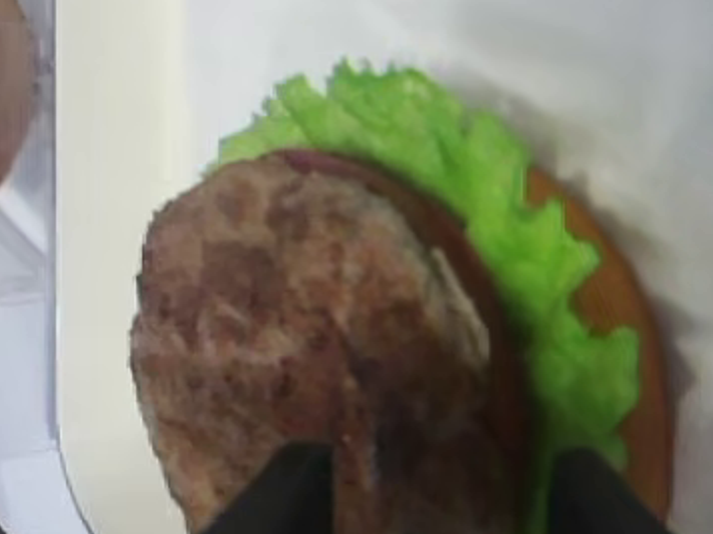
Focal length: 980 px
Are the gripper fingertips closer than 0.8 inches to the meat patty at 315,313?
Nope.
